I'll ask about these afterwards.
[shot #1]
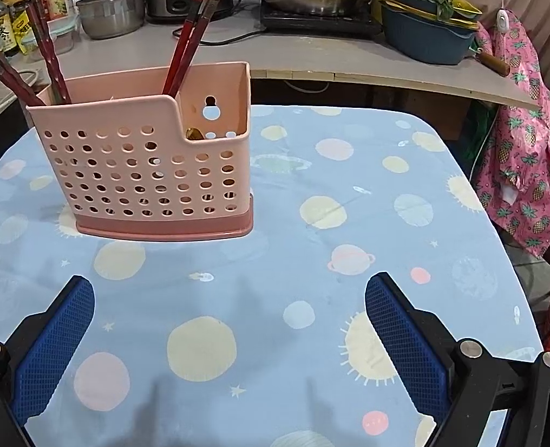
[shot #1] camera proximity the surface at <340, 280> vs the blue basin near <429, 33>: the surface at <340, 280>
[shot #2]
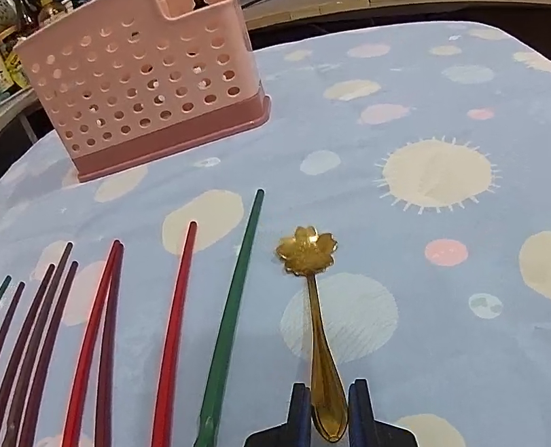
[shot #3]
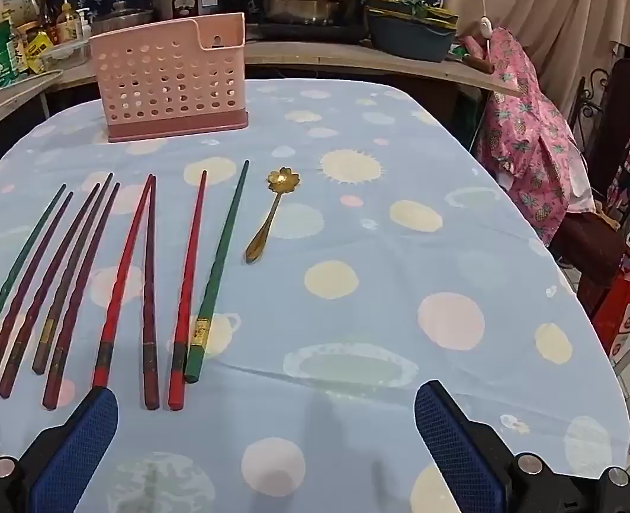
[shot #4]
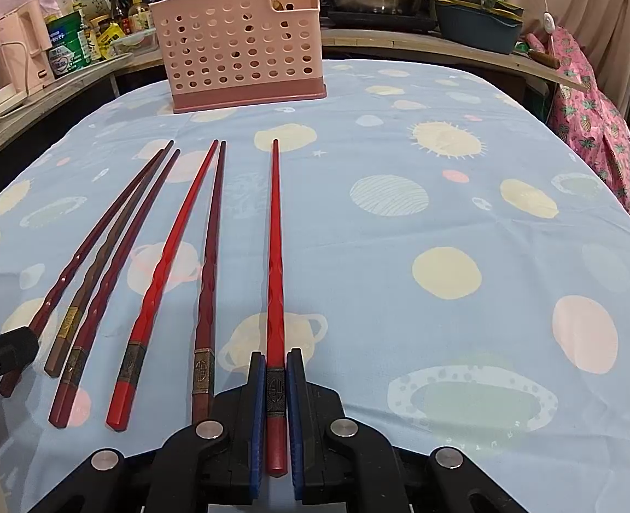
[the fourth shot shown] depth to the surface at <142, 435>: 10.2cm
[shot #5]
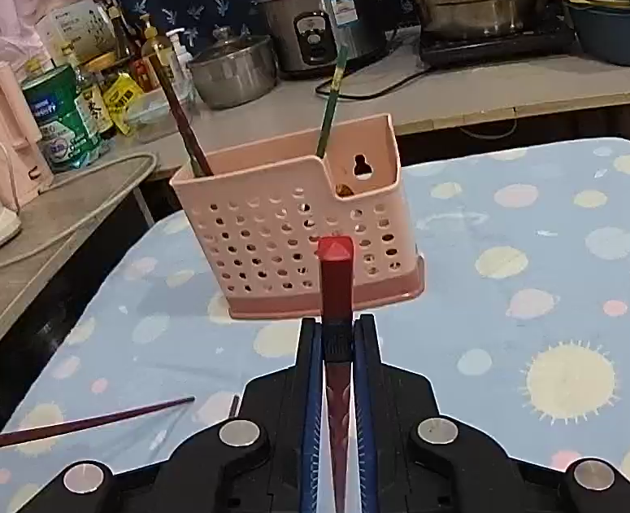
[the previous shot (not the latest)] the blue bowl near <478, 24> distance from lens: 57.3cm
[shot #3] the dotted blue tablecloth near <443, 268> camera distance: 25.7cm
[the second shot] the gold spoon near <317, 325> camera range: 16.4cm
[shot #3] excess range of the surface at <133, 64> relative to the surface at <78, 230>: 7.7cm
